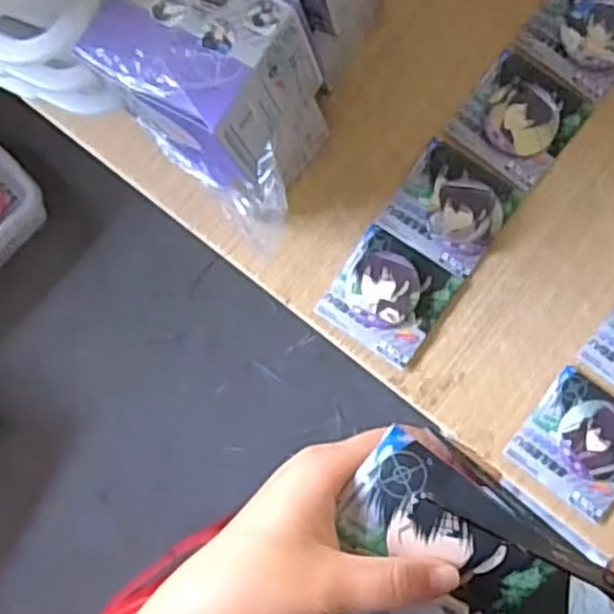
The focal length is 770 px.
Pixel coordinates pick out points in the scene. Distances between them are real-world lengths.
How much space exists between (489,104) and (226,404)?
0.878 m

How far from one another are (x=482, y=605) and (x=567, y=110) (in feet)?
1.364

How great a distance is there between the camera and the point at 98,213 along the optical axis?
1.415 metres

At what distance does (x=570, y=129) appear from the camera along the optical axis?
1.904 ft

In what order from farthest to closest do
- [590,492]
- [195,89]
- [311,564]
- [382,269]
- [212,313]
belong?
[212,313] → [382,269] → [590,492] → [195,89] → [311,564]

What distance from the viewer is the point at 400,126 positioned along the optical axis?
2.008ft

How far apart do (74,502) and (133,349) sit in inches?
11.30

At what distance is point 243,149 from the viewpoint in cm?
47.3

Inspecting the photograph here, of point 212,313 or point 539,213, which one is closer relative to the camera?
point 539,213

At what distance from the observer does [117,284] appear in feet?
4.648

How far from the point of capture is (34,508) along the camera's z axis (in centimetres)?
139.9

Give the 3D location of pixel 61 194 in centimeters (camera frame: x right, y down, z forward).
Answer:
(-42.3, -19.4, 142.4)

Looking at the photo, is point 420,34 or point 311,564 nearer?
point 311,564

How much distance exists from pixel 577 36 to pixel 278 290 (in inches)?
11.84

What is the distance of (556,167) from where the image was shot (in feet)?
1.900

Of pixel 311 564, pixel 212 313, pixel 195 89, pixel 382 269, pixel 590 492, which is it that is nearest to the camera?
pixel 311 564

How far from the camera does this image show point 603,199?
56.8cm

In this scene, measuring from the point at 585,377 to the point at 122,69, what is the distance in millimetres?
370

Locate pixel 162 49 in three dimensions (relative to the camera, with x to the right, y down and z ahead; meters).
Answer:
(-0.079, -0.144, 0.453)

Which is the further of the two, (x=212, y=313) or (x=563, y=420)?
(x=212, y=313)

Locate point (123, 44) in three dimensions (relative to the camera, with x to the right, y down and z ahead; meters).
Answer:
(-0.101, -0.146, 0.455)

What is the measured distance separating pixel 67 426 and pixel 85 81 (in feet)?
3.283

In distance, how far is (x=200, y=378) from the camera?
4.515 feet
